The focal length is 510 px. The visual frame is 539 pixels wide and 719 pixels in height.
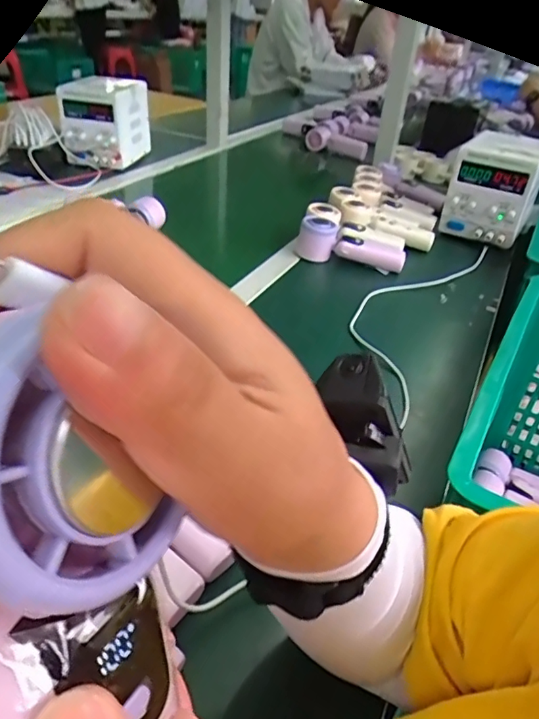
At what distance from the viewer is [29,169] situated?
101.6 centimetres

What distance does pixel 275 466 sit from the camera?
105 millimetres

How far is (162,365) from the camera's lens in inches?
3.41

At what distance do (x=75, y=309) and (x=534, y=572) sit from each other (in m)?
0.219

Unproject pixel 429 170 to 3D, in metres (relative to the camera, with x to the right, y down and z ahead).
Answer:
(0.394, -0.465, 1.263)

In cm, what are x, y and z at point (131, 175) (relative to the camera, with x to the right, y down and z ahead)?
(-30.3, -40.4, 112.7)

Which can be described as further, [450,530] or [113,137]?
[113,137]

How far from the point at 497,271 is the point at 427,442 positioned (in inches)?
16.36

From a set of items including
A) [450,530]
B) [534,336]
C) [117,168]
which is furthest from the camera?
[117,168]

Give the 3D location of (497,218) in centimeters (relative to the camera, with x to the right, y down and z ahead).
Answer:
(38.3, -23.7, 86.2)

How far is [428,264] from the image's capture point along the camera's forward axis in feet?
2.887

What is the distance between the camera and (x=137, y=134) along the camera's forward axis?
115.6 centimetres

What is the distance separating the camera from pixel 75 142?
1.091 metres

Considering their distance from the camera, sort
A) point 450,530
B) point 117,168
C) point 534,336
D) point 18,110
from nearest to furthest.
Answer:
point 450,530
point 534,336
point 18,110
point 117,168

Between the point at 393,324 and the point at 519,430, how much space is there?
1.013 feet

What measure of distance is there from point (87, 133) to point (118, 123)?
6.9 centimetres

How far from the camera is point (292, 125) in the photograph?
5.381 feet

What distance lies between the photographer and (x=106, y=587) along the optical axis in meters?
0.093

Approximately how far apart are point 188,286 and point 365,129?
1.773m

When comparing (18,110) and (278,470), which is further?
(18,110)

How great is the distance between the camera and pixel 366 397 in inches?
8.00

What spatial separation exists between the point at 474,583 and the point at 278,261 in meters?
0.680

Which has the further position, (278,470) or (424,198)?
(424,198)
